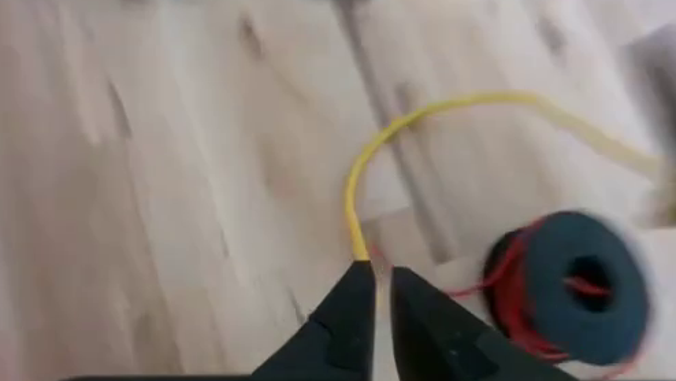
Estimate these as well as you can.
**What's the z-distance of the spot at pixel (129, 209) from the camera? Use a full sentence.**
The camera depth at the spot at pixel (129, 209) is 18.6 cm.

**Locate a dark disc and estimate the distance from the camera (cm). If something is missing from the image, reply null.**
(575, 287), 19.0 cm

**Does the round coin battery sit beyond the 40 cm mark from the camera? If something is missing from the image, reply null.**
null

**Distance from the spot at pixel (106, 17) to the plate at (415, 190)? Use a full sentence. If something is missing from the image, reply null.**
null

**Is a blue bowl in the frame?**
no

